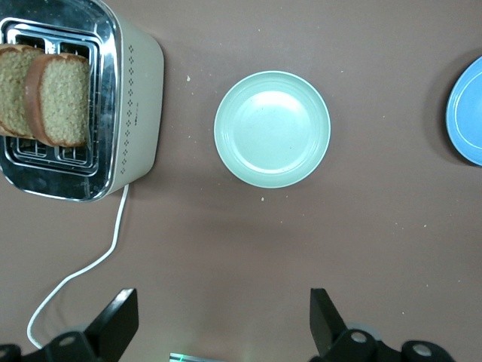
Judged by actual dimensions rather than image size, the smaller of the bread slice at x=57, y=77 and the mint-green plate at x=272, y=124 is the bread slice.
With the bread slice at x=57, y=77 as reference, camera depth of the blue plate at x=464, y=107: farther.
In this photo, the way the bread slice at x=57, y=77 must go, left or right, to reach the mint-green plate at x=272, y=124 is right.
In terms of distance from the viewer, the bread slice at x=57, y=77 is, compared with the mint-green plate at x=272, y=124, closer.
For the blue plate at x=464, y=107 to get to the mint-green plate at x=272, y=124, it must be dragged across the image to the left.
